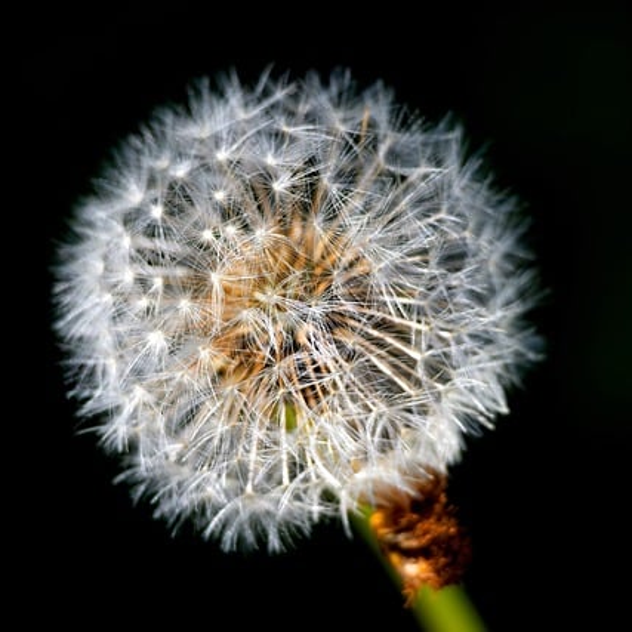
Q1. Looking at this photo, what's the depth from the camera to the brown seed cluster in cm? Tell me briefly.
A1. 9.5 cm, roughly.

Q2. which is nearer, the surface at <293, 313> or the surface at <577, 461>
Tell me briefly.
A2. Closer: the surface at <293, 313>

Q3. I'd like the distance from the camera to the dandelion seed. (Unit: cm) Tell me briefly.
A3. About 9.5 cm.

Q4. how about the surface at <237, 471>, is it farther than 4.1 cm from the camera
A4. yes

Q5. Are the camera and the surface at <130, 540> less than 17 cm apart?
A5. yes

